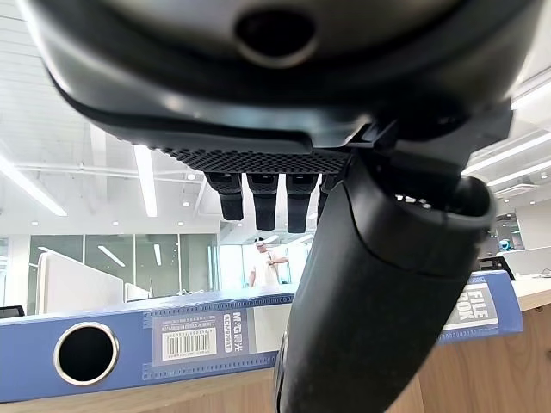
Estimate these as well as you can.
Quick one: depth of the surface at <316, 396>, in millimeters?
73 mm
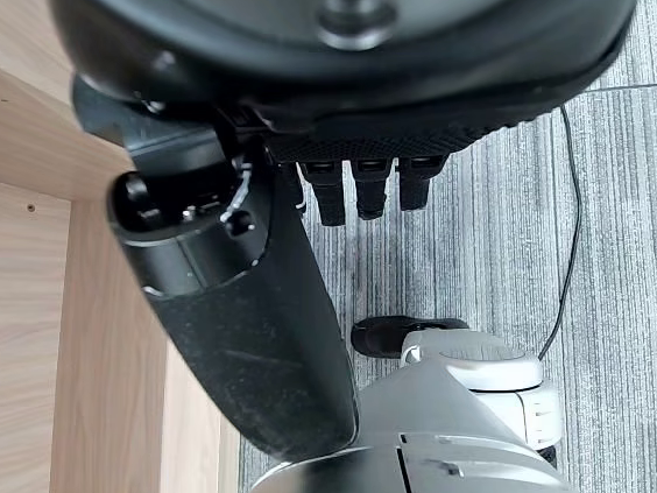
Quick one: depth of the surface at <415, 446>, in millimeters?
129 mm
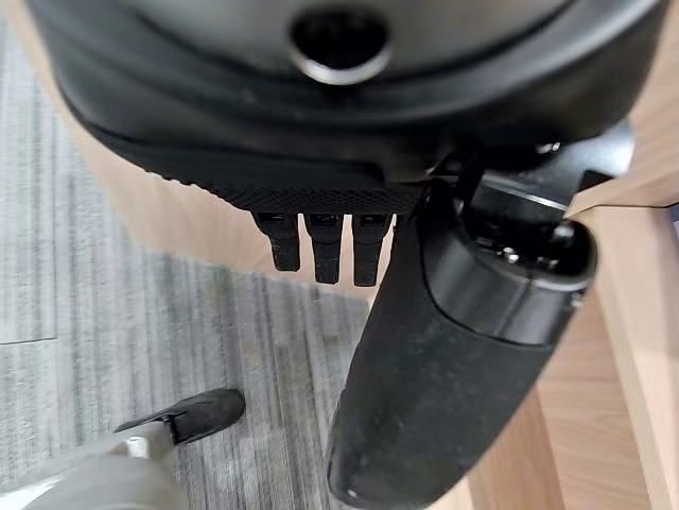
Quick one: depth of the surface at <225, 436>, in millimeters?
563 mm
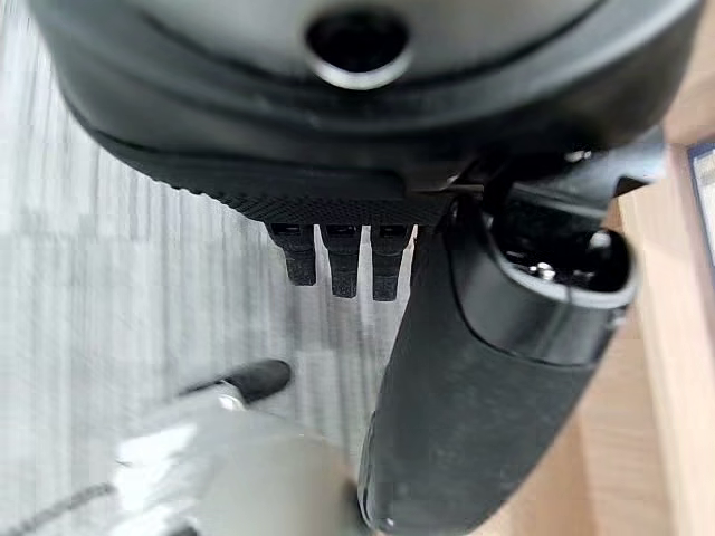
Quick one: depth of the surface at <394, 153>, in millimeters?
55 mm
